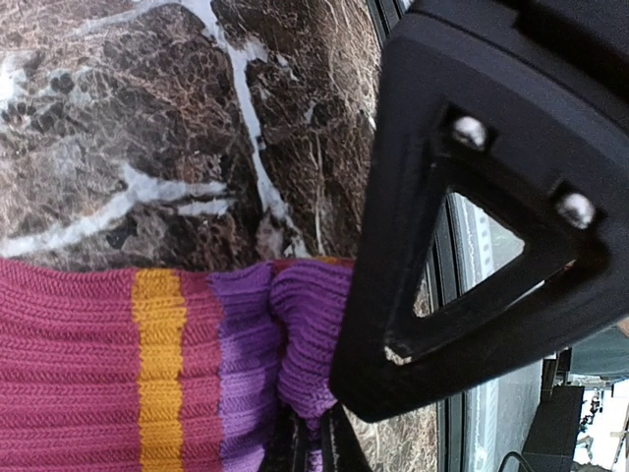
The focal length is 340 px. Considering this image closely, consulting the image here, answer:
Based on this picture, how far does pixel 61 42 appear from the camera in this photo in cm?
5.9

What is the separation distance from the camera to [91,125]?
6.6cm

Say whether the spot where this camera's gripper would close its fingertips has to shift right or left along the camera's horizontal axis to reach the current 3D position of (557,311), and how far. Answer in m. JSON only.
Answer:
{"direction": "right", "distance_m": 0.040}

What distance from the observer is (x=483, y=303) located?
0.10 meters

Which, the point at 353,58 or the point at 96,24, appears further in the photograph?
the point at 353,58

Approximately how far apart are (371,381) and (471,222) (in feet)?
0.62

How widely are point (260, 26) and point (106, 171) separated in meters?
0.08

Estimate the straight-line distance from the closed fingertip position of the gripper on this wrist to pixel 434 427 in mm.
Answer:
125

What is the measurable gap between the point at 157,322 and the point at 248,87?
7.6cm

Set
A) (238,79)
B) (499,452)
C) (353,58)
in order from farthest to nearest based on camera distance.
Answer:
(499,452), (353,58), (238,79)

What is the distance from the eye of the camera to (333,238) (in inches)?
4.78

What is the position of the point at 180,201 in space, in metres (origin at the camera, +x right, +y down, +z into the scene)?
(-0.032, -0.009, 0.082)

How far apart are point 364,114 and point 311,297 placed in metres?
0.10

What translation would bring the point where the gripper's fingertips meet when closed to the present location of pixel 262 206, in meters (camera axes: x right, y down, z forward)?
(-0.015, -0.063, 0.008)

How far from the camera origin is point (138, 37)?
0.07m

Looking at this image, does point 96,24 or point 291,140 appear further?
point 291,140

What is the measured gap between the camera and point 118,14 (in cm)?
6.9

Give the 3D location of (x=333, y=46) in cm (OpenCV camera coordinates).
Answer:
(1.2, -8.6, 13.5)

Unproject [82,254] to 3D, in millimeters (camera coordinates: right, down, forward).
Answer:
(-49, 4, 63)

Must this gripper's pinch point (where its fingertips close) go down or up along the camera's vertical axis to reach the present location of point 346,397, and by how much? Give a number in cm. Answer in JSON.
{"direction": "up", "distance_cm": 1.8}

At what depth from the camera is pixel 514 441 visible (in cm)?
34.3

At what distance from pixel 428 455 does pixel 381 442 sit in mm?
63

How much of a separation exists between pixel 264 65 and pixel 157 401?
4.17 inches

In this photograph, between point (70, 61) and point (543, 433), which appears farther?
point (543, 433)

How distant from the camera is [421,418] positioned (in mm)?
159

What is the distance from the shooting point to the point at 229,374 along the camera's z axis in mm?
75

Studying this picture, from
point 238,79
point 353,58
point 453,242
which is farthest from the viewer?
point 453,242
